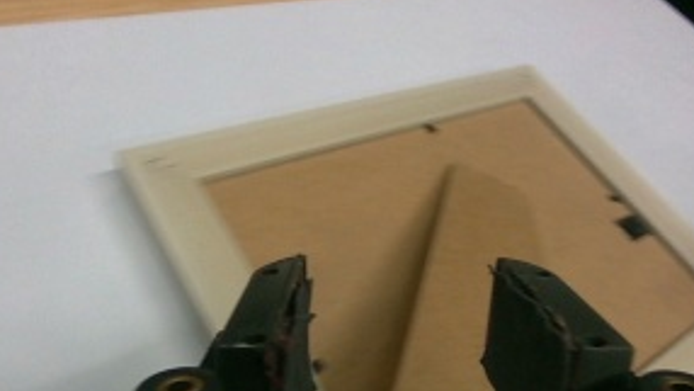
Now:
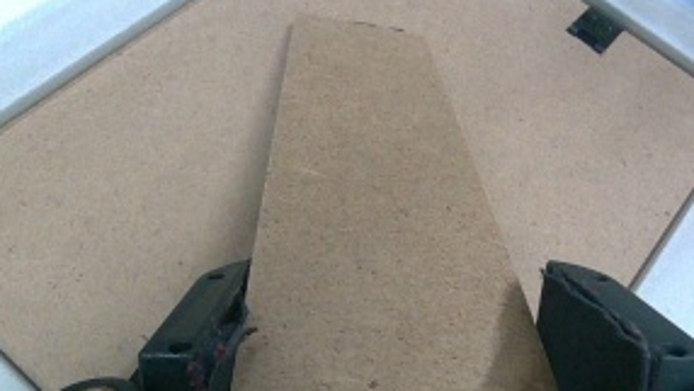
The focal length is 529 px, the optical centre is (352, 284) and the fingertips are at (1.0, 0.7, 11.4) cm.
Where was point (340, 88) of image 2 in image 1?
[477, 209]
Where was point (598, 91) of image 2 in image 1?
[628, 262]
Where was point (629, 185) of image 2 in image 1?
[636, 322]
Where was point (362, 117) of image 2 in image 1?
[488, 228]
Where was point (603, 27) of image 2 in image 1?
[639, 228]
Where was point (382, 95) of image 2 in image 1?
[500, 220]
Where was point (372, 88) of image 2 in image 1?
[495, 214]
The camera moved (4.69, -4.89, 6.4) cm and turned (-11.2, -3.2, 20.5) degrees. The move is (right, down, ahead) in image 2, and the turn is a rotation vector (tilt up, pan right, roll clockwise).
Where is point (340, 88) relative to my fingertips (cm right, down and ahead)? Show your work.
Same point in image 1: (477, 209)
Lens distortion: small
Corrected for the turn = (477, 209) rotated by (11.2, 3.2, -20.5) degrees = (460, 51)
Shift in x = 460 − 340 = 120 px
Pixels from centre = 460 − 352 = 108 px
Depth = (focal length × move right − pixels from centre × move ahead) ÷ shift = (529 × 4.69 − 108 × 6.4) ÷ 120 = (2481.01 − 691.2) ÷ 120 = 1789.81 ÷ 120 = 14.9 cm
Right of the camera = (x − centre x) × depth ÷ focal length = (340 − 352) × 14.9 ÷ 529 = -0.3 cm
Down from the camera = (y − centre y) × depth ÷ focal length = (88 − 284) × 14.9 ÷ 529 = -5.5 cm
Offset = (right, down, depth) − fingertips = (-0.3, -5.5, 14.9) − (1.0, 0.7, 11.4) = (-1.3, -6.2, 3.5) cm
Between the fingers? no
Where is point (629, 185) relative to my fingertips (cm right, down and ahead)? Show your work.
Same point in image 1: (636, 322)
Lens distortion: small
Corrected for the turn = (636, 322) rotated by (11.2, 3.2, -20.5) degrees = (658, 106)
Shift in y = 106 − 185 = -79 px
Pixels from centre = 106 − 284 = -178 px
Depth = (focal length × move down − pixels from centre × move ahead) ÷ shift = (529 × (-4.89) − (-178) × 6.4) ÷ (-79) = (-2586.81 − (-1139.2)) ÷ (-79) = -1447.61 ÷ (-79) = 18.3 cm
Right of the camera = (x − centre x) × depth ÷ focal length = (629 − 352) × 18.3 ÷ 529 = 9.6 cm
Down from the camera = (y − centre y) × depth ÷ focal length = (185 − 284) × 18.3 ÷ 529 = -3.4 cm
Offset = (right, down, depth) − fingertips = (9.6, -3.4, 18.3) − (1.0, 0.7, 11.4) = (8.6, -4.1, 6.9) cm
Between the fingers? no
